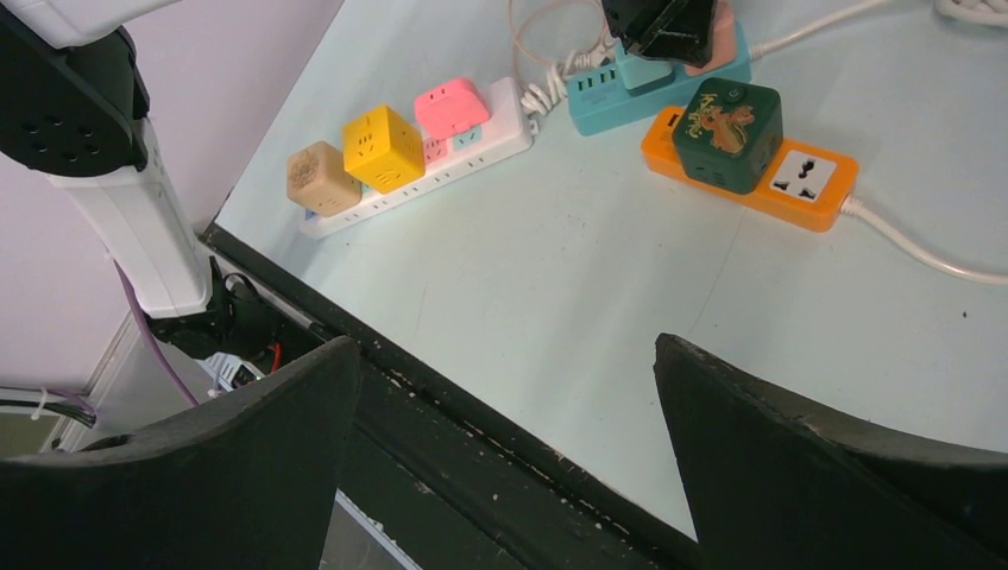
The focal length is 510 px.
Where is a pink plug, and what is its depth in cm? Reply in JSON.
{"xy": [449, 107], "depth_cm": 49.6}
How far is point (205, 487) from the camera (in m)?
0.073
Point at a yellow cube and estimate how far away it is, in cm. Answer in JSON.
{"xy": [383, 145], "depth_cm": 49.8}
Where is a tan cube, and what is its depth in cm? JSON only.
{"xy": [323, 189], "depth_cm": 53.4}
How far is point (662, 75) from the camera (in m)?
0.427
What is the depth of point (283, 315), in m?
0.610
